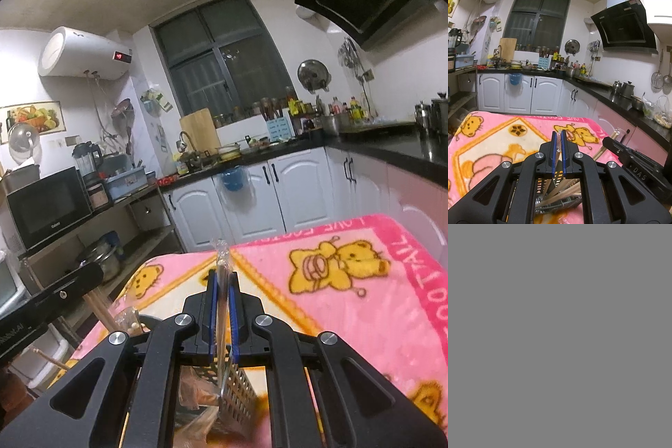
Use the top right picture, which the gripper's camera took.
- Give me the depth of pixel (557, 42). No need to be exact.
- 173 centimeters.
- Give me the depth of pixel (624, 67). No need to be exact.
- 106 centimeters.
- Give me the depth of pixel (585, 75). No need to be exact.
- 163 centimeters.
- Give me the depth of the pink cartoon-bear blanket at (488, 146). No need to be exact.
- 32 centimeters.
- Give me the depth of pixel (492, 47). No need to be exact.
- 136 centimeters.
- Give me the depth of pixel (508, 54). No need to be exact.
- 149 centimeters.
